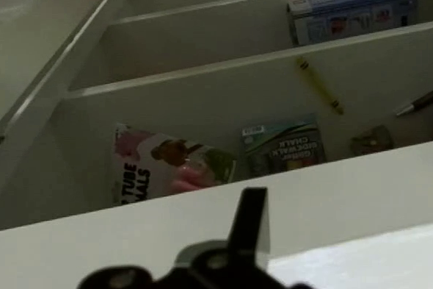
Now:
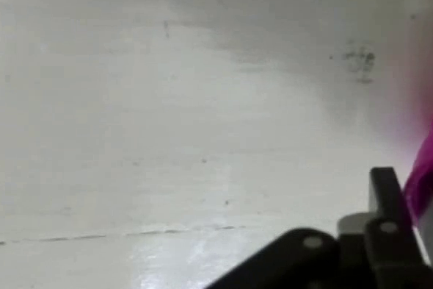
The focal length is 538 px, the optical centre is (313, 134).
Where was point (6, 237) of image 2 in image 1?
out of view
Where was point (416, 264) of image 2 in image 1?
on the gripper
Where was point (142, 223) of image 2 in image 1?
out of view
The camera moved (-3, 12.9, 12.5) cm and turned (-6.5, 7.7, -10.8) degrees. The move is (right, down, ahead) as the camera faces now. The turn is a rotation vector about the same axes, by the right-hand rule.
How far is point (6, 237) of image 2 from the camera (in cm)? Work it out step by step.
In image 1: out of view, so can't triangulate
Depth ≈ 18.7 cm
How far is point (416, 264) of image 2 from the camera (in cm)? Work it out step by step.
In image 1: it moves with the camera, so can't triangulate
Depth ≈ 10.7 cm
